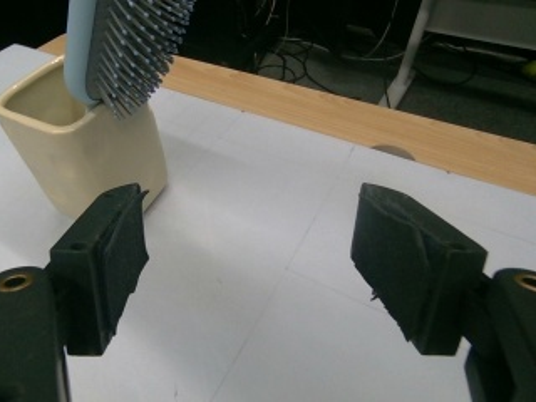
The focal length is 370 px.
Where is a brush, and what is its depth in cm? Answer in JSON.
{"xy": [126, 32], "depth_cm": 17.8}
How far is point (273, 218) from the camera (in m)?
0.29
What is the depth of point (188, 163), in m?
0.34
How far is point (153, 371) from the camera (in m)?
0.22
